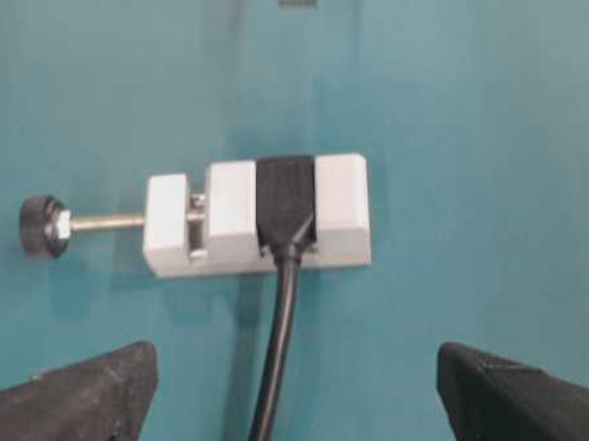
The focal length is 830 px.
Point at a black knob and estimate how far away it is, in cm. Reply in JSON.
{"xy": [41, 240], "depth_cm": 25.2}
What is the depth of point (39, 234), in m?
0.251
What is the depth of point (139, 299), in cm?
26.2
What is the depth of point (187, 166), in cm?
28.3
